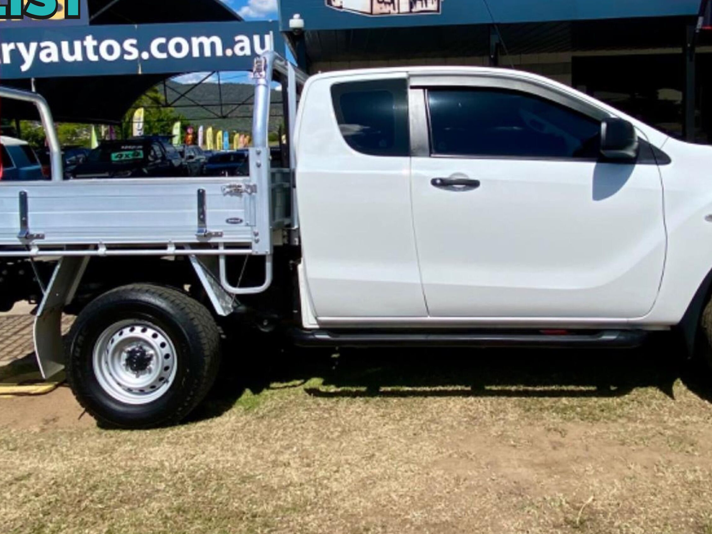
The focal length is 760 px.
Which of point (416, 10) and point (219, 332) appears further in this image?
point (416, 10)

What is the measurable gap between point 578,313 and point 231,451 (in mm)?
2060

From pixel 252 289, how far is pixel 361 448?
3.53 ft

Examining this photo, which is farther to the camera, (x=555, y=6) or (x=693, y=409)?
(x=555, y=6)

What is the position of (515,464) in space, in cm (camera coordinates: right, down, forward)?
(80, 99, 379)

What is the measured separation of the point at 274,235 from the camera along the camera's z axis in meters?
4.40

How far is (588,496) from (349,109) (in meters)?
2.43

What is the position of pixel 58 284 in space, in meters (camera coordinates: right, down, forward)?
(-1.77, 0.10, 4.59)

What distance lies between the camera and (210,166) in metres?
17.7

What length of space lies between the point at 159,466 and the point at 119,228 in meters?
1.30

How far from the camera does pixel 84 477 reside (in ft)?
12.8

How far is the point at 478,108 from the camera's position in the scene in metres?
4.29

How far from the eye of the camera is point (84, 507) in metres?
3.59

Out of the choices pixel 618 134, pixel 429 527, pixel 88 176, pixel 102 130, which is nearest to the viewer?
pixel 429 527

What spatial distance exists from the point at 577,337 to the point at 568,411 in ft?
1.54

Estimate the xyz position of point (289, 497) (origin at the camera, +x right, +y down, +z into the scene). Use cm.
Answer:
(-31, 108, 358)

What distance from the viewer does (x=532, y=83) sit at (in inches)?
168

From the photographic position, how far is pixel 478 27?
34.2ft

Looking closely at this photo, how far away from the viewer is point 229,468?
154 inches

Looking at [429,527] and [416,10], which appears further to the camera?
[416,10]

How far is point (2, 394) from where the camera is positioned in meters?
5.23

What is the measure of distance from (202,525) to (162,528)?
0.56 feet

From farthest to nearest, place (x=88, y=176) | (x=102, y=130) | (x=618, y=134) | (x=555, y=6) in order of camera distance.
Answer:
(x=102, y=130)
(x=88, y=176)
(x=555, y=6)
(x=618, y=134)
